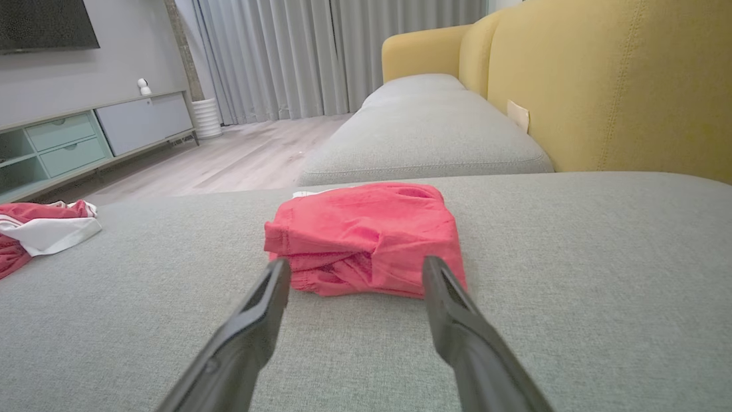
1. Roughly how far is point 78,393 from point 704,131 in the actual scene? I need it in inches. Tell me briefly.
As the crow flies, point 78,393 to point 704,131 is 32.9 inches.
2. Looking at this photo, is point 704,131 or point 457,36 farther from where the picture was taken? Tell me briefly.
Of point 704,131 and point 457,36, the one sitting further away is point 457,36.
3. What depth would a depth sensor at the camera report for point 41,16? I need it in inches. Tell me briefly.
The range from the camera to point 41,16 is 79.6 inches.
